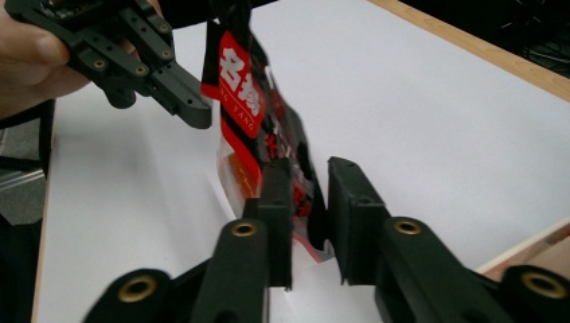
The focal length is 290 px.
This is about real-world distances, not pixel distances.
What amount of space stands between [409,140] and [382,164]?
0.142 ft

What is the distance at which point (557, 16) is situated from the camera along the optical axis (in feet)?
4.88

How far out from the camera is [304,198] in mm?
109

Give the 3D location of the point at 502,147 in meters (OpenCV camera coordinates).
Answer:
(0.201, -0.013, 0.268)

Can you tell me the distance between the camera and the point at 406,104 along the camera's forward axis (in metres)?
0.32

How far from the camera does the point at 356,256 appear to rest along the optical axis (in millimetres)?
80

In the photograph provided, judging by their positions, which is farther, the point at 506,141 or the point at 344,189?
the point at 506,141

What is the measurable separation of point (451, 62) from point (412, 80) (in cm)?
6.7

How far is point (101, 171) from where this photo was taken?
11.42 inches

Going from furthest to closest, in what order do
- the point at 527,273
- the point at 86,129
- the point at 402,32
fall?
the point at 402,32, the point at 86,129, the point at 527,273

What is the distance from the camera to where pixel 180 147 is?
303mm

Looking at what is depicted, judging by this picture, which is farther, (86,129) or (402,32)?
(402,32)

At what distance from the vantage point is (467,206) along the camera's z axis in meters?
0.23

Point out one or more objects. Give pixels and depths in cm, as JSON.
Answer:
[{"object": "packet", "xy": [269, 141], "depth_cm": 11.4}]

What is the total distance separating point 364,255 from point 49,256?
0.27m

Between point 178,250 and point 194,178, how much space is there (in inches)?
2.82

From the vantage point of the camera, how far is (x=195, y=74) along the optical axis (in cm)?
39.3

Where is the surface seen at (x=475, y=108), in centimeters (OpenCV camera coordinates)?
(20.1, -5.6, 30.7)
